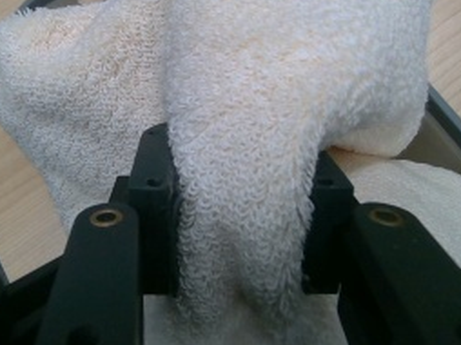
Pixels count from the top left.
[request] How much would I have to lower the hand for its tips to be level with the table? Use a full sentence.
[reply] The tool tip's height over the table is 7.5 inches.
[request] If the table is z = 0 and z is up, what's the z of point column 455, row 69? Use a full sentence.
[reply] Point column 455, row 69 is 0.0 inches above the table.
